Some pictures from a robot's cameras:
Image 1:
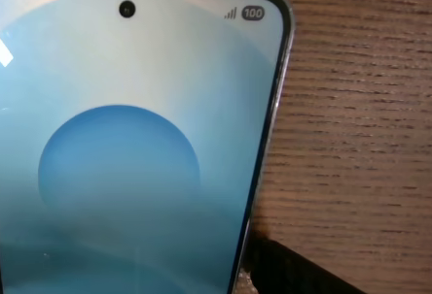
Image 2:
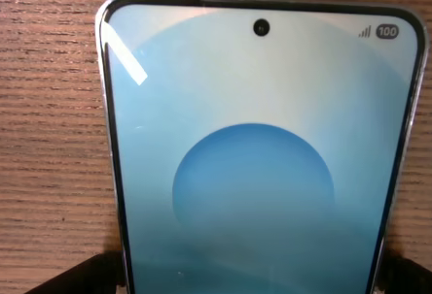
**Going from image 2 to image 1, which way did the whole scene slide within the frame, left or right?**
Left

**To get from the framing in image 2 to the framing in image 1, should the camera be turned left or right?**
Right

